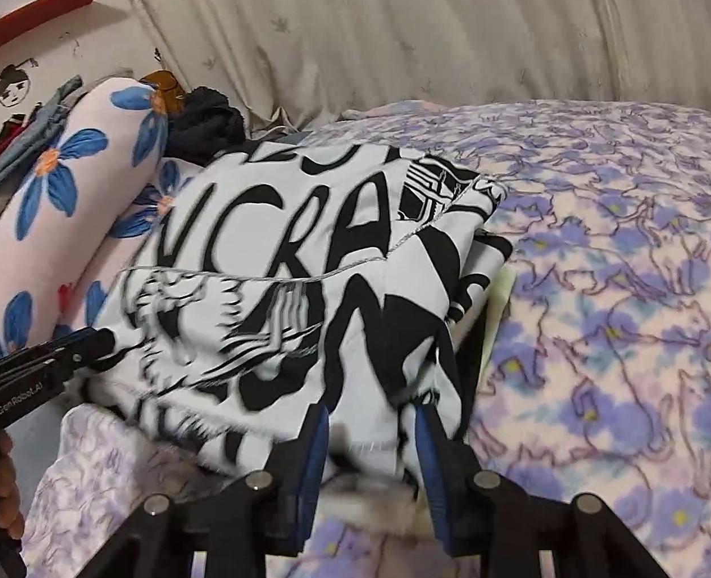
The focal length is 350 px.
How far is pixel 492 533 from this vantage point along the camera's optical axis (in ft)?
0.17

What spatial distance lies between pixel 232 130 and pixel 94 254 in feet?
1.68

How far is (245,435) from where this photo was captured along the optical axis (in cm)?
16.2

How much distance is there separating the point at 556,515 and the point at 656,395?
0.22 metres

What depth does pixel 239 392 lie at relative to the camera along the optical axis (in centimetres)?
17.8

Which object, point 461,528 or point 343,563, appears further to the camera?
point 343,563

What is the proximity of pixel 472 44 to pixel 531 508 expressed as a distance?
41.99 inches

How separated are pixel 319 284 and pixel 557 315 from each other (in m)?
0.21

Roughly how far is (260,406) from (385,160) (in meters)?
0.20

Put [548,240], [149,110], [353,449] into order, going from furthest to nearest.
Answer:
[149,110] > [548,240] > [353,449]

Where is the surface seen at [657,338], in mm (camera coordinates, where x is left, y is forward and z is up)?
(-251, 207, -34)

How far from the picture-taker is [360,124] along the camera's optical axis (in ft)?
2.94

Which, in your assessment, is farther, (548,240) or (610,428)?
(548,240)

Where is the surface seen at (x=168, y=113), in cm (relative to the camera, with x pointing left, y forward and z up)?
(52.6, 79.1, 50.5)

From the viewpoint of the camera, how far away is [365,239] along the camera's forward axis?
213mm

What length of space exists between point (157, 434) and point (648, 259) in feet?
1.47

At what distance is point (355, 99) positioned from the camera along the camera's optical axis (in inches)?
40.47

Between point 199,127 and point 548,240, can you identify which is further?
point 199,127

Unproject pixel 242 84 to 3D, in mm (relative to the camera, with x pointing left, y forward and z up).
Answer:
(379, 972, 687)

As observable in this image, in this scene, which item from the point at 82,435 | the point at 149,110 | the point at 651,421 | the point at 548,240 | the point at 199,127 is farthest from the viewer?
the point at 199,127

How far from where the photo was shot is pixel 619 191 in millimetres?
343

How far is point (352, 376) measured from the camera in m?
0.15

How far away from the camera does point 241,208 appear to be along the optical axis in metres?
0.27
